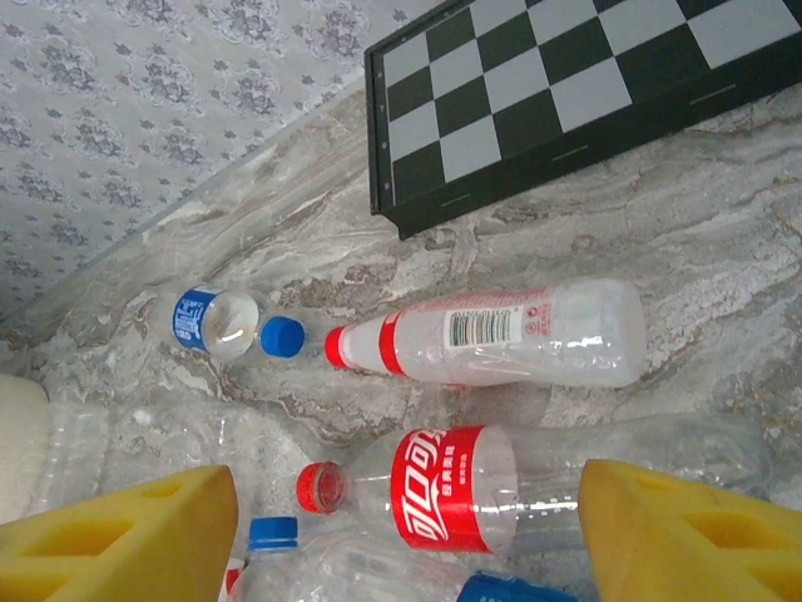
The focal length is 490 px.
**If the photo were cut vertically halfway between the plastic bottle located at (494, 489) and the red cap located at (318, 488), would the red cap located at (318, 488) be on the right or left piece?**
left

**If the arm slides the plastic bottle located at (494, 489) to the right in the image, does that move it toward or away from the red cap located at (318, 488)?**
away from

